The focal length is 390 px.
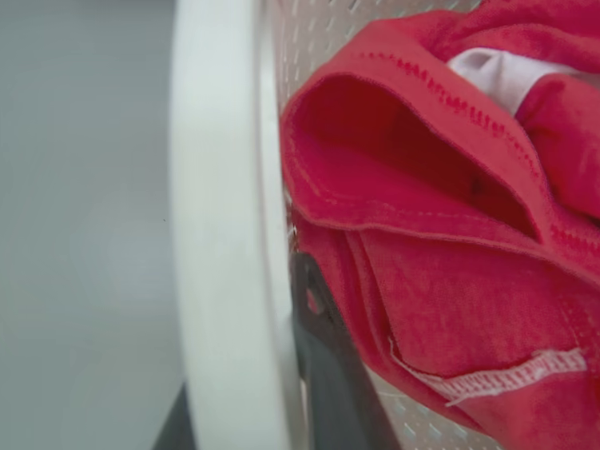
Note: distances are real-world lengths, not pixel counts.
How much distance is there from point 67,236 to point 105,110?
0.090 metres

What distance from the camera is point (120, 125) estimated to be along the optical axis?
0.261m

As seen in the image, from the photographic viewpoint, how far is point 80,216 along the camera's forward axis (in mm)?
253

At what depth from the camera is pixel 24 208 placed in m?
0.253

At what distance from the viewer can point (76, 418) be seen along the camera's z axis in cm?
22.8

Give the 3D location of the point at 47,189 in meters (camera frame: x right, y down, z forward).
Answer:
(-0.174, -0.025, 0.256)

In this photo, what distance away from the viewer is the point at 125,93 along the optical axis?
0.265m

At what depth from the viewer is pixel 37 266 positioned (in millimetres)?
240

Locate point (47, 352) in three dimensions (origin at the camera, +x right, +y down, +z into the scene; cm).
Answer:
(-16.4, 8.3, 23.3)

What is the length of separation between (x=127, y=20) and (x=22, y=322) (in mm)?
221

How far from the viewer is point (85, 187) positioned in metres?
0.256

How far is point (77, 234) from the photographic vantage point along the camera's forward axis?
25.0 centimetres

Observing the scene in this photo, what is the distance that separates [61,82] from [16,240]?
0.115 meters

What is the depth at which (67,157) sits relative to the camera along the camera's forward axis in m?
0.260

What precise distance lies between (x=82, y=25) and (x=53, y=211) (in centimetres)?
13.8

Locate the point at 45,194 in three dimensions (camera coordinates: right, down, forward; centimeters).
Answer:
(-17.5, -2.1, 25.6)

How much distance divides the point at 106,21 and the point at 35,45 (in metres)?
0.056
